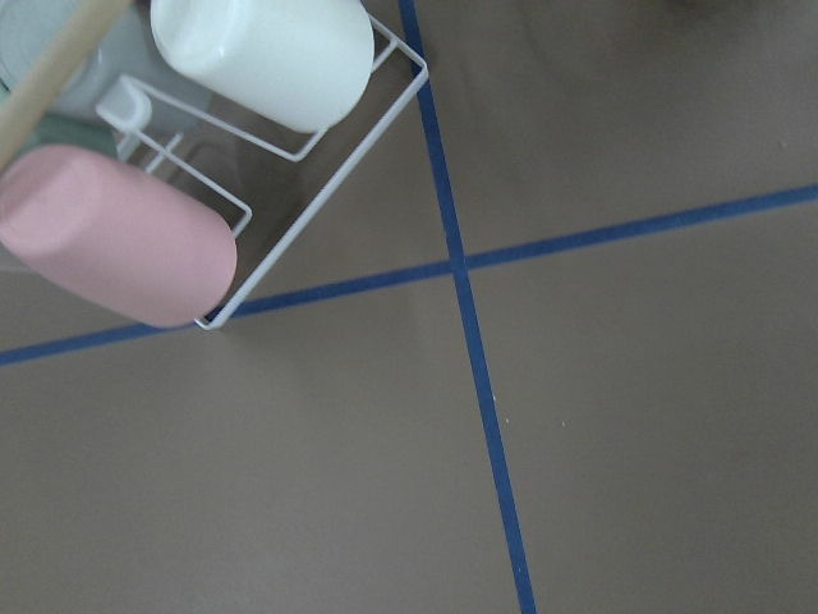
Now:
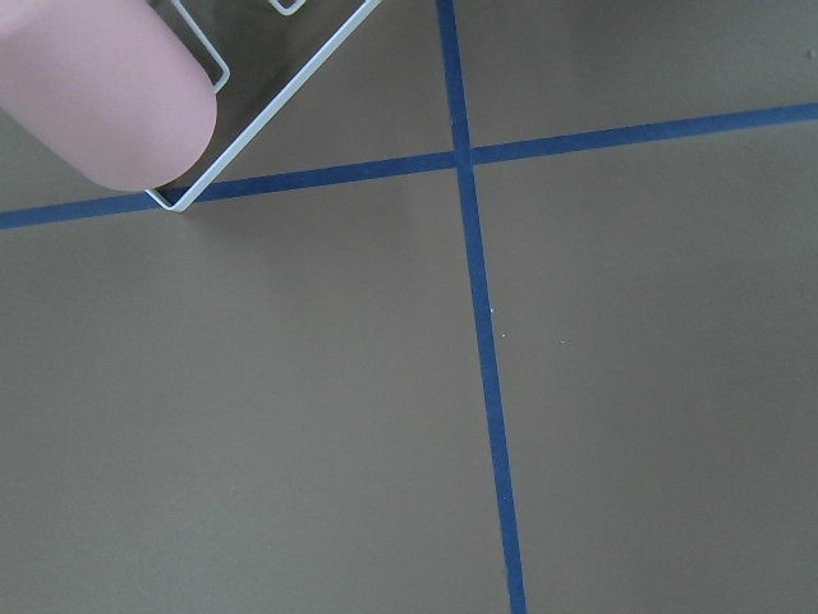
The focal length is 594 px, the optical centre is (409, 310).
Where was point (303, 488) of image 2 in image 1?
[335, 567]
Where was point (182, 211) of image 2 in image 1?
[219, 327]
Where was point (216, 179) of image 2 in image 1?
[246, 299]
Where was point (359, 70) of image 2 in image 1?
[362, 196]
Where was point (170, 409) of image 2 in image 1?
[217, 500]
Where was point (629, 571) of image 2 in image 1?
out of view
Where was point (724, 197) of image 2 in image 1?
[706, 284]
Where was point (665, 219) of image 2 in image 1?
[651, 308]
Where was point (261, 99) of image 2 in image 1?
[280, 227]
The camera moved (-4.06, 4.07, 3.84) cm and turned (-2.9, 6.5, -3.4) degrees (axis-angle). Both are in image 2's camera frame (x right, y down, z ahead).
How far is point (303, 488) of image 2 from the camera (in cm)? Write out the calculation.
Match in image 1: (335, 567)
Lens distortion: small
With the camera's turn undone = (335, 567) rotated by (2.9, -6.5, 3.4) degrees = (253, 530)
Parallax in x = 253 − 303 = -50 px
Pixels from centre = 253 − 409 = -156 px
Depth = (focal length × move right − pixels from centre × move ahead) ÷ parallax = (594 × (-4.06) − (-156) × 3.84) ÷ (-50) = (-2411.64 − (-599.04)) ÷ (-50) = -1812.6 ÷ (-50) = 36.3 cm
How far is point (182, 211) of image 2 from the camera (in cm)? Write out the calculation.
Match in image 1: (219, 327)
Lens distortion: small
With the camera's turn undone = (219, 327) rotated by (2.9, -6.5, 3.4) degrees = (142, 283)
Parallax in y = 283 − 211 = 72 px
Pixels from centre = 283 − 310 = -27 px
Depth = (focal length × move down − pixels from centre × move ahead) ÷ parallax = (594 × 4.07 − (-27) × 3.84) ÷ 72 = (2417.58 − (-103.68)) ÷ 72 = 2521.26 ÷ 72 = 35.0 cm
